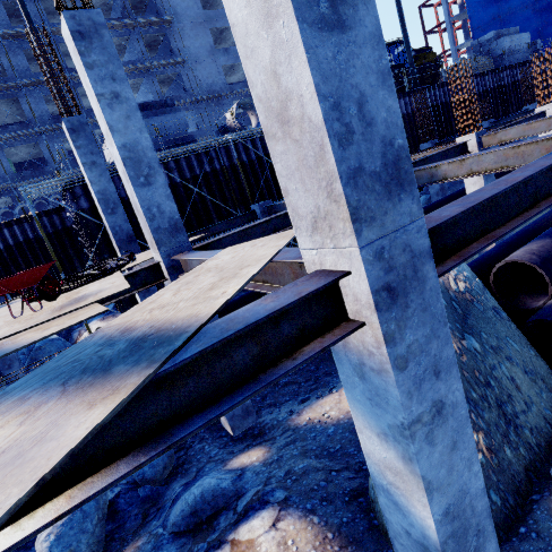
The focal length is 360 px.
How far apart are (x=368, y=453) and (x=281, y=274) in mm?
1760

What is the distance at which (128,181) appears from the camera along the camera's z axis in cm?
621

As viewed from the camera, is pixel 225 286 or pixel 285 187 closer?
pixel 285 187

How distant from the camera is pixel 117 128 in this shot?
234 inches

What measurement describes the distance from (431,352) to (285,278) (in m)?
1.55

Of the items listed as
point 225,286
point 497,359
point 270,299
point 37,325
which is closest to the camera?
point 270,299

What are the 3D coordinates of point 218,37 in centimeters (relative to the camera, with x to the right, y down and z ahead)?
(-724, -2978, 4480)

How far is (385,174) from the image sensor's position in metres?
2.21

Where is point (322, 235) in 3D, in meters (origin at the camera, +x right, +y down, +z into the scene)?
(0.30, -0.26, 2.37)

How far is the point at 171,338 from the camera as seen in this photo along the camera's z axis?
2036 millimetres

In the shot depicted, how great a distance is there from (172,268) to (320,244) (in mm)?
4670

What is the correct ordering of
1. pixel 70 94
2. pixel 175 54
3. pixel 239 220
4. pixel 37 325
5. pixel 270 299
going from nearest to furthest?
1. pixel 270 299
2. pixel 37 325
3. pixel 70 94
4. pixel 239 220
5. pixel 175 54

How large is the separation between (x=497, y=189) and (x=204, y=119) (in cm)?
4237

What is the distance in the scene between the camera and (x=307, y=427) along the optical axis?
759cm

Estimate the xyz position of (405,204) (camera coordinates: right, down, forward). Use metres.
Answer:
(0.81, -0.46, 2.32)

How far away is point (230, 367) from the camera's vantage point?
205 centimetres

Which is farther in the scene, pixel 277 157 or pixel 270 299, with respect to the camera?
pixel 277 157

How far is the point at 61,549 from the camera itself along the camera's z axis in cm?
597

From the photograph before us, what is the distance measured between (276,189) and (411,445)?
17.1 meters

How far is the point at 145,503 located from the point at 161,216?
5.77m

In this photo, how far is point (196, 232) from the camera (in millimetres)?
12136

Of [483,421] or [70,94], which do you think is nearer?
[483,421]

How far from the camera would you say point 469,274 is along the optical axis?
20.2 feet
